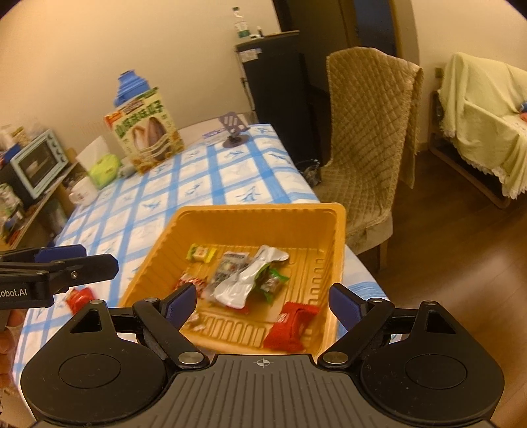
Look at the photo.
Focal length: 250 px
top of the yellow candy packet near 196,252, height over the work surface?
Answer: Its top is 16 millimeters up.
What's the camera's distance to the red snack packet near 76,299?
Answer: About 366 millimeters from the camera.
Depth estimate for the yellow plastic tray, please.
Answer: 350 millimeters, roughly.
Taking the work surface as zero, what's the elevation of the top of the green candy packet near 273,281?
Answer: Its top is 24 millimeters up.
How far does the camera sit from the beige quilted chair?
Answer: The camera is 648 millimeters from the beige quilted chair.
